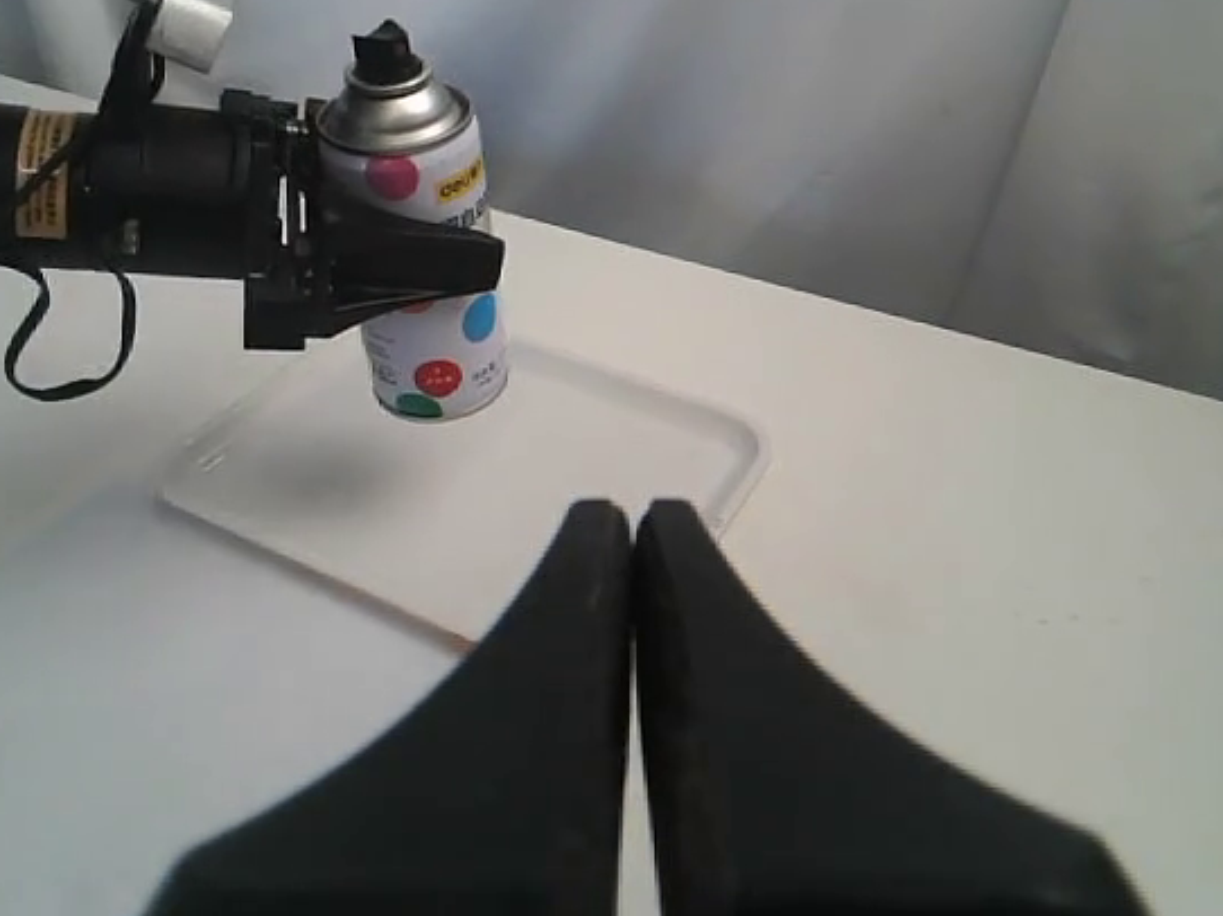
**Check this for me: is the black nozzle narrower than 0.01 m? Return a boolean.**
False

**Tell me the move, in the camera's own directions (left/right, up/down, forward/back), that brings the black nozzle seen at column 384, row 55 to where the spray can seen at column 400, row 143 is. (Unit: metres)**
0.005 m to the right; 0.029 m down; 0.002 m forward.

